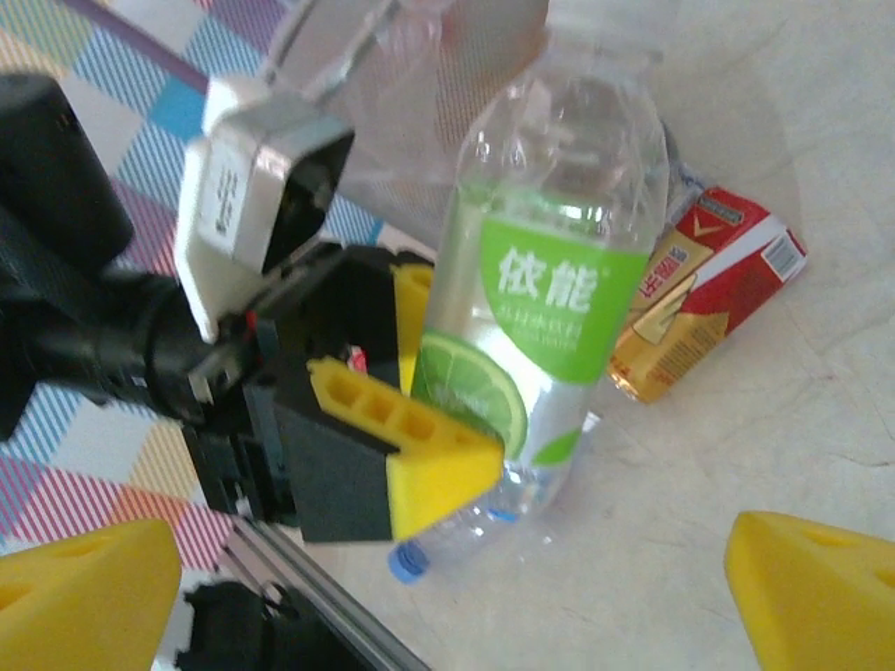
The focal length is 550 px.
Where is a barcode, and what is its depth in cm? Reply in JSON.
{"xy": [781, 255], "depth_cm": 32.6}
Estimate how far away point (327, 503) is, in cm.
16.3
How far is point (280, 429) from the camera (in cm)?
15.5
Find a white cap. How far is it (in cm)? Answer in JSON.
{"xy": [641, 24], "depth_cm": 12.8}
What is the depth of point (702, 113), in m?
0.47
